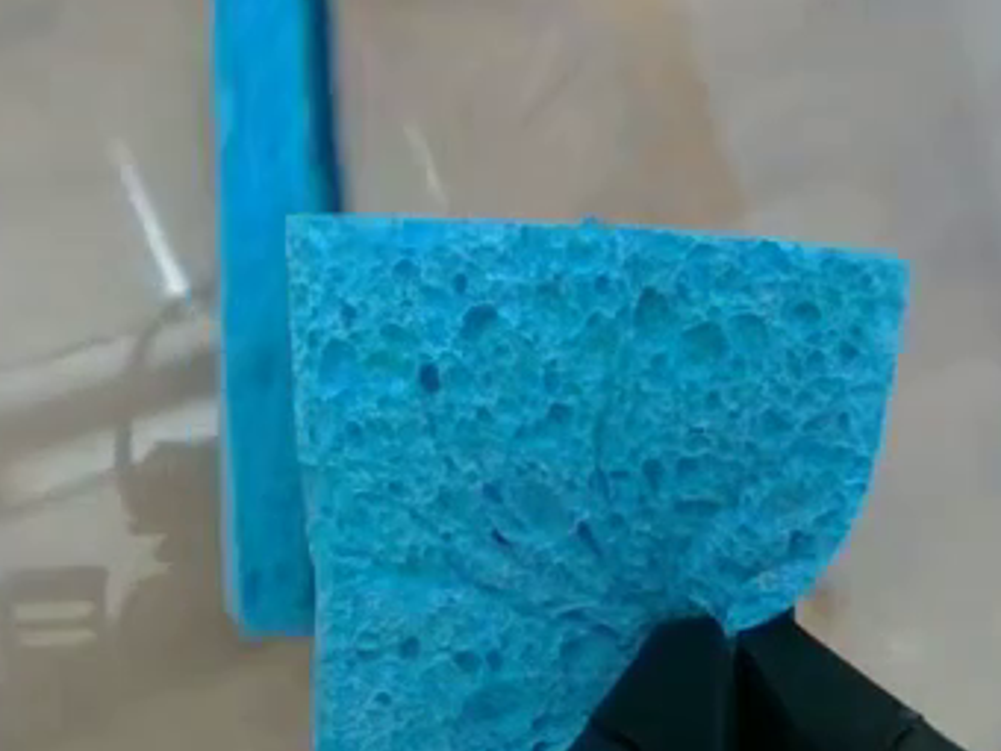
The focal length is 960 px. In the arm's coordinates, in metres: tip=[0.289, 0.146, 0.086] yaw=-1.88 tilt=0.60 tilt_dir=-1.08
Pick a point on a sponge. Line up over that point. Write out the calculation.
Sponge: at (572, 505)
Spot straight below the gripper: (478, 590)
Error right in the image ≈ -0.018 m (measured in the arm's xy plane; from this camera angle, the point appears right of the landing spot)
Error up in the image ≈ 0.014 m
Image right, in the arm's axes = (cos(yaw), sin(yaw)) = (cos(-1.88), sin(-1.88)) = (-0.304, -0.953)
Image up, in the arm's axes = (-sin(yaw), cos(yaw)) = (0.953, -0.304)
Move = error right × image right + error up × image up = -0.018 × (-0.304, -0.953) + 0.014 × (0.953, -0.304) = (0.019, 0.013) m
Goal = tip + move = (0.289, 0.146) + (0.019, 0.013) = (0.308, 0.159) m
Distance to move = √(0.019² + 0.013²) = 0.023 m
Already lined up (within 0.02 m)? 0.023 ≥ 0.02, so no
